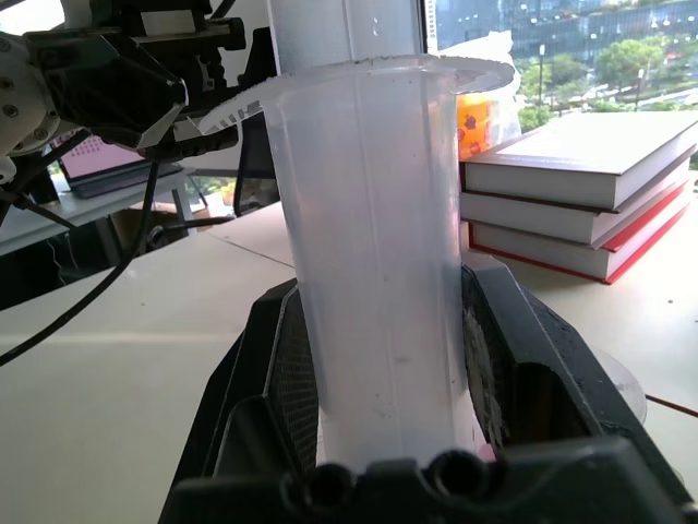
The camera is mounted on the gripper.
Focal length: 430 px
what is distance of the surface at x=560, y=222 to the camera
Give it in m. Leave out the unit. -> 0.385
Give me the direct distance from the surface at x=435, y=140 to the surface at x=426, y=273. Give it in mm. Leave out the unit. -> 24
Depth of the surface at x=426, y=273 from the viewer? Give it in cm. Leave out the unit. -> 8.1
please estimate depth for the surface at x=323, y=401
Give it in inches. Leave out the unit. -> 3.6
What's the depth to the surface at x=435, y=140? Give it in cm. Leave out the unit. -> 7.7
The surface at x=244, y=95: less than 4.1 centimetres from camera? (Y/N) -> N
